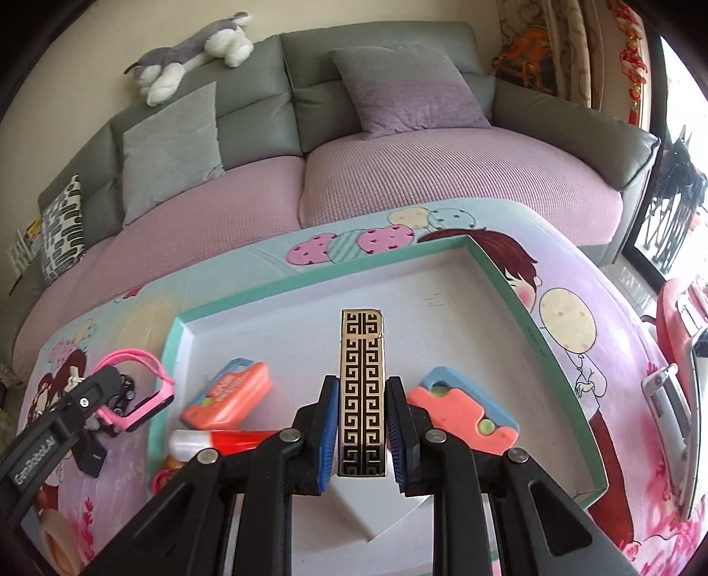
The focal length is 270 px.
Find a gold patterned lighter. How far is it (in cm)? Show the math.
Location: (362, 390)
Endpoints: (340, 393), (383, 393)
Size in pixels = 383 - 340 = 43 px
Actual size ≈ 1.8 cm
Depth = focal length × actual size / size in pixels = 270 × 1.8 / 43 = 11.3 cm
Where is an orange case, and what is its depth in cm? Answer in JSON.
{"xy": [228, 392], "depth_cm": 15.8}
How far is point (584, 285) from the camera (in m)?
0.199
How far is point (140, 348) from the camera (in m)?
0.248
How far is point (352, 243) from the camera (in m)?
0.298
